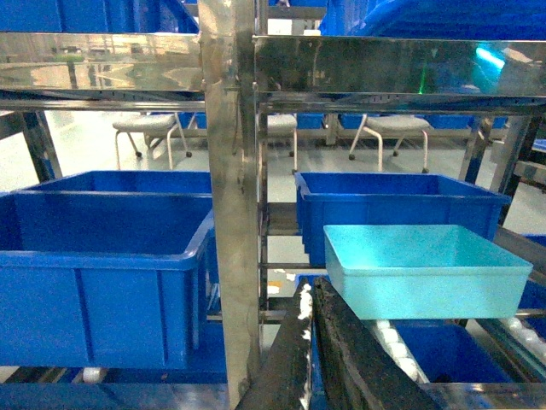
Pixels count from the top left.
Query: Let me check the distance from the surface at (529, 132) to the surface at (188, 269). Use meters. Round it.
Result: 1.02 m
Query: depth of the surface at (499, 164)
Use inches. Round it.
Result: 41 in
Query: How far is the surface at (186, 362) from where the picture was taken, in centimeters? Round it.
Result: 47 cm
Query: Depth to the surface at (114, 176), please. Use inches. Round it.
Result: 43 in
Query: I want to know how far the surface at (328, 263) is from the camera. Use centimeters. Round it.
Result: 77 cm
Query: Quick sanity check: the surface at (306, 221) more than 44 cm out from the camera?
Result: yes
